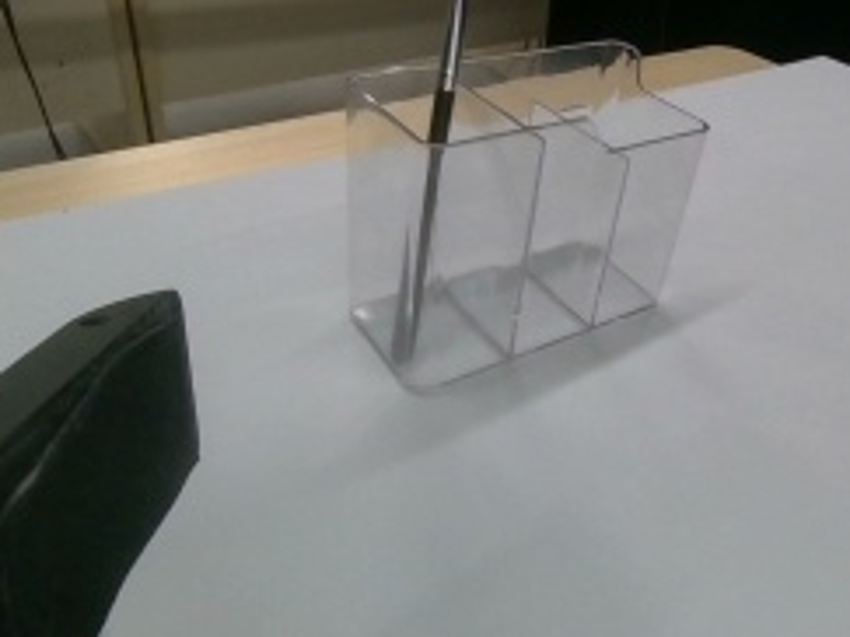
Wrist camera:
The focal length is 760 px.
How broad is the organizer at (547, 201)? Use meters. 0.133 meters
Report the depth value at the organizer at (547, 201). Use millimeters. 258 millimeters
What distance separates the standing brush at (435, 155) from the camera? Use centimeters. 22.2 centimeters
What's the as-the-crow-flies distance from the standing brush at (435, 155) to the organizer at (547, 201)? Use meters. 0.052 meters
